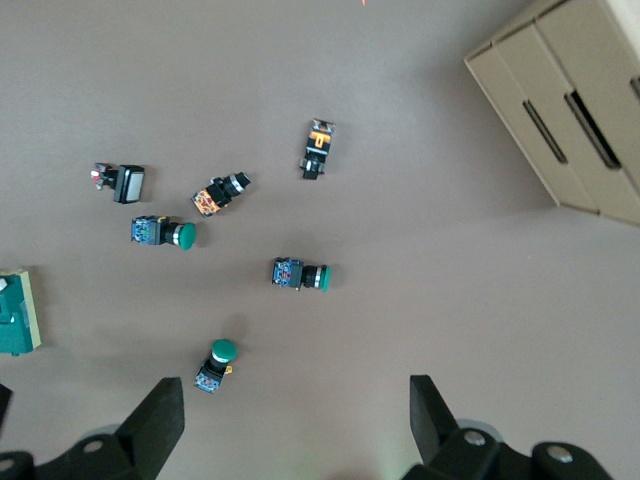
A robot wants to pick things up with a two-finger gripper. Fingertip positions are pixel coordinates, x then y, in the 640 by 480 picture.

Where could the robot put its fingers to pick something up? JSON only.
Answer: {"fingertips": [[118, 209], [128, 150]]}

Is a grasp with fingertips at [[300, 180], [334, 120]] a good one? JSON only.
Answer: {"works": true}

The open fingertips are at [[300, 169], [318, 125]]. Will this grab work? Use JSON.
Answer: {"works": false, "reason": "finger_hits_object"}

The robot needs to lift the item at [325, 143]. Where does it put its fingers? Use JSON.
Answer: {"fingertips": [[299, 144], [334, 156]]}

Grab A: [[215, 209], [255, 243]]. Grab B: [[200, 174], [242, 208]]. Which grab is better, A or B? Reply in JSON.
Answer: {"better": "B", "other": "finger_hits_object"}

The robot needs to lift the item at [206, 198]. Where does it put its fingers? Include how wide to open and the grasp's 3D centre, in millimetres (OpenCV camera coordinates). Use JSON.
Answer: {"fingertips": [[210, 173], [237, 207]], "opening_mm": 57, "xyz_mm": [-134, -69, 527]}

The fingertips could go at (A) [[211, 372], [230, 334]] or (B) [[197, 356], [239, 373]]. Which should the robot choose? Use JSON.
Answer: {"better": "B", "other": "finger_hits_object"}

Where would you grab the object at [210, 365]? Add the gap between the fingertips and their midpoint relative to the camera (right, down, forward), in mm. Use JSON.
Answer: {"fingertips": [[201, 354], [238, 371]], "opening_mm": 62, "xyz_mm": [-157, 186, 591]}

